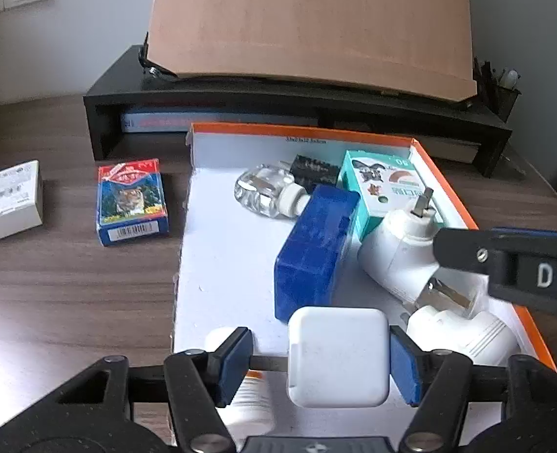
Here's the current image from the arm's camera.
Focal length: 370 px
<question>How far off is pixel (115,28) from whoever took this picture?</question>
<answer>44.6 cm.</answer>
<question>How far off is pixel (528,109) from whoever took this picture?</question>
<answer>58.9 cm.</answer>
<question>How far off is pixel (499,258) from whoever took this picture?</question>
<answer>8.6 cm.</answer>
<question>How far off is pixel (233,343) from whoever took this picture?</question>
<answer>12.4 cm.</answer>
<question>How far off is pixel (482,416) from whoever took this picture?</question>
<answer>18.5 cm.</answer>
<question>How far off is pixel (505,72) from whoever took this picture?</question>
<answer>45.9 cm.</answer>
